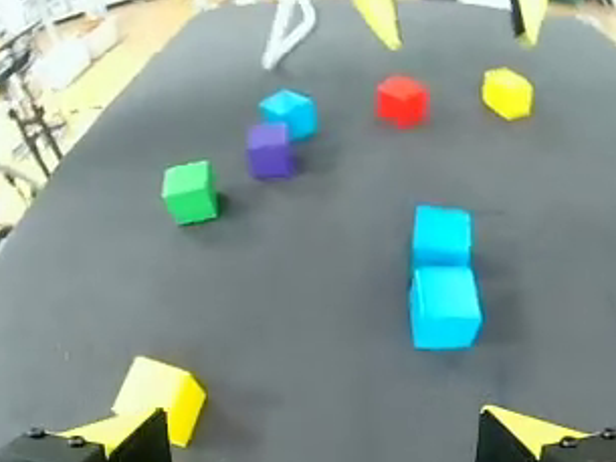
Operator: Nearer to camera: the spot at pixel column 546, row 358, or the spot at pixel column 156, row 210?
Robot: the spot at pixel column 546, row 358
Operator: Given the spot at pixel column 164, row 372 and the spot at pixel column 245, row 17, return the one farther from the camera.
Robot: the spot at pixel column 245, row 17
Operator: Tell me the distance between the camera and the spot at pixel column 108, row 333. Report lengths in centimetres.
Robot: 23.3 cm
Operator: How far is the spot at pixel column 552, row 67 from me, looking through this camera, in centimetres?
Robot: 41.9 cm
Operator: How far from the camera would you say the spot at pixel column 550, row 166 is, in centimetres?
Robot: 29.9 cm
